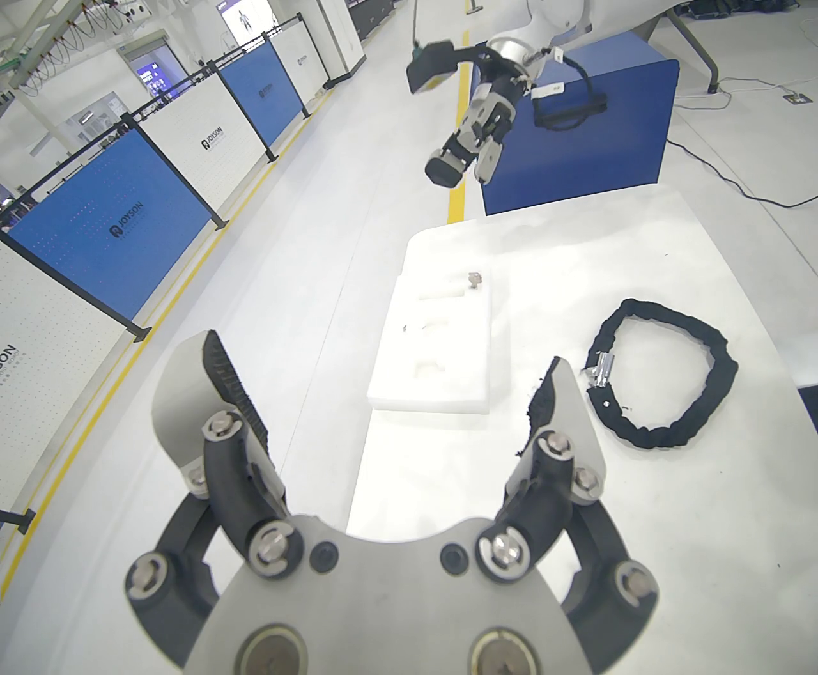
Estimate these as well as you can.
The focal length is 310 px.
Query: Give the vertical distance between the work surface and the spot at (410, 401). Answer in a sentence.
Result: Its height is 28 mm.
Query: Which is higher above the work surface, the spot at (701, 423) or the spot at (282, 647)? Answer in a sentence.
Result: The spot at (282, 647) is higher.
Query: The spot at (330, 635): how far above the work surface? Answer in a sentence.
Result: It's 407 mm up.
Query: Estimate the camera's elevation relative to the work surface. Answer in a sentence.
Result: The camera is at 464 mm.
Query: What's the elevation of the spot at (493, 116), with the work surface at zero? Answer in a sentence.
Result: It's 315 mm up.
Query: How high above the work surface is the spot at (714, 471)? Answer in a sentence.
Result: Its height is 0 mm.
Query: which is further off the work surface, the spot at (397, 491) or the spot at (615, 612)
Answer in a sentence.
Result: It's the spot at (615, 612).
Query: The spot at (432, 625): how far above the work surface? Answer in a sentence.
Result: Its height is 401 mm.
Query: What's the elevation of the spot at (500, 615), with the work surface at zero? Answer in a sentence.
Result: It's 396 mm up.
